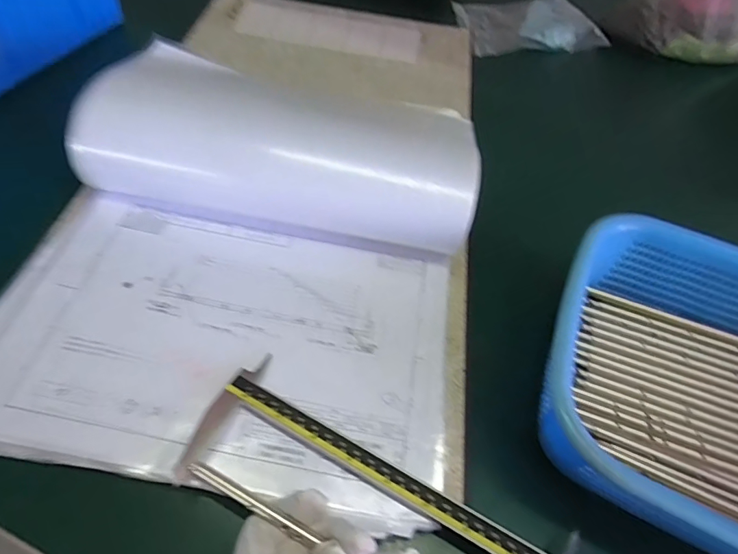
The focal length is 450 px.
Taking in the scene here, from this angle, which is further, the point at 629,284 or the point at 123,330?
the point at 629,284

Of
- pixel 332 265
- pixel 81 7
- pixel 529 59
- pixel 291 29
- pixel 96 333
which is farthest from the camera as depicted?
pixel 529 59

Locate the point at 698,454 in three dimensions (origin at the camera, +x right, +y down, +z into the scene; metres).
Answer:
(0.214, 0.116, 0.297)

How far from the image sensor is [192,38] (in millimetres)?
523

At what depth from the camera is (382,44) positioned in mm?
566

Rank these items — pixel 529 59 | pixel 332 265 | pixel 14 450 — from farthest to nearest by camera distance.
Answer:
pixel 529 59
pixel 332 265
pixel 14 450

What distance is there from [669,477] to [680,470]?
11 millimetres

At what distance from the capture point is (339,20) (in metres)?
0.58

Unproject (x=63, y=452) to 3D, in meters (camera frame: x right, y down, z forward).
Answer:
(-0.182, 0.104, 0.255)

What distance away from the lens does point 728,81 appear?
2.049 ft

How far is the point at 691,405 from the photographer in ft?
1.05

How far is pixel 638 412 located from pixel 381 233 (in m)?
0.22

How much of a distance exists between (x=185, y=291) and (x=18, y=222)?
24.5 centimetres

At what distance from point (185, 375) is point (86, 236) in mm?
149

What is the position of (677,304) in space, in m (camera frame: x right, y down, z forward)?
(0.247, 0.022, 0.369)

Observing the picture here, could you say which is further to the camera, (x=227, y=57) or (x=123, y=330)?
(x=227, y=57)

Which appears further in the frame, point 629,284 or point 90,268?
point 629,284

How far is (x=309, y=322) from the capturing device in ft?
1.08

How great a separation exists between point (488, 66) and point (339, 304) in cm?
47.1

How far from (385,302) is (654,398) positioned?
20.0 cm

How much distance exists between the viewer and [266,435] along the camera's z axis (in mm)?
280

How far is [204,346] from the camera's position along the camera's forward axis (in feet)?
1.01

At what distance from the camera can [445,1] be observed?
62.7 centimetres
